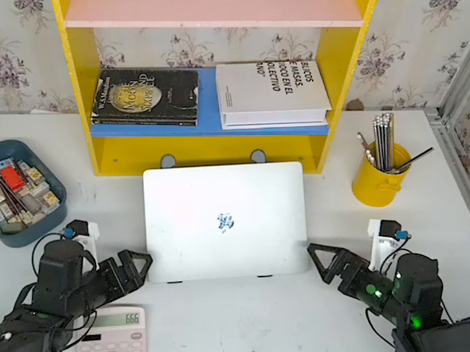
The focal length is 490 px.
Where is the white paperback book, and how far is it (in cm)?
(248, 95), 101.1 cm
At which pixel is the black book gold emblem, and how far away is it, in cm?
(123, 96), 104.2 cm
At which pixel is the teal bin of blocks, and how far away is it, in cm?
(11, 188), 104.4 cm
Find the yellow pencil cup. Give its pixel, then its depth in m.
(375, 187), 1.001 m
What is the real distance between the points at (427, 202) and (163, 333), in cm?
62.4
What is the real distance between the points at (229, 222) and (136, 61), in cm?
47.1
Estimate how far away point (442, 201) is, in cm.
107.0
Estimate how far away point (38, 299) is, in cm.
69.5
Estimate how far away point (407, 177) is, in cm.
100.2
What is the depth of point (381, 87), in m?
1.238
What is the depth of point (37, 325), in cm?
63.8
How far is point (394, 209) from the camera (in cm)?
106.0
